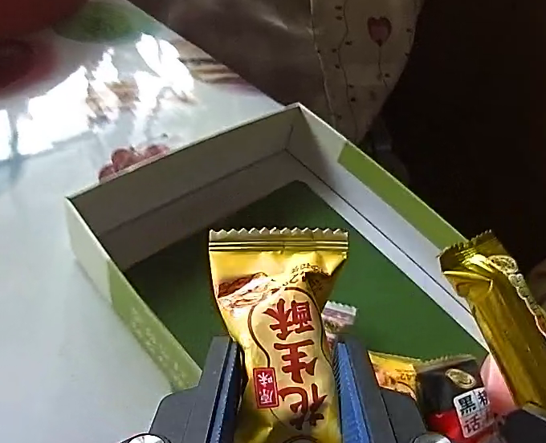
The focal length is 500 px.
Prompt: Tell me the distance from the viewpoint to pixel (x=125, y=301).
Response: Approximately 18.8 centimeters.

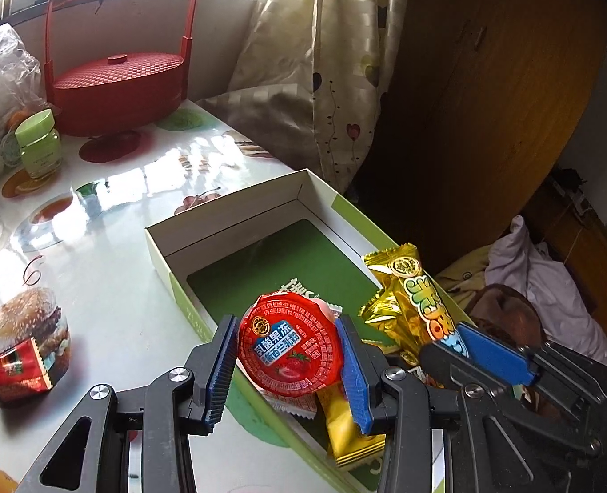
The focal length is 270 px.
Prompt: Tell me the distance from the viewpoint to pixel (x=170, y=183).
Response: Approximately 23.2 centimeters.

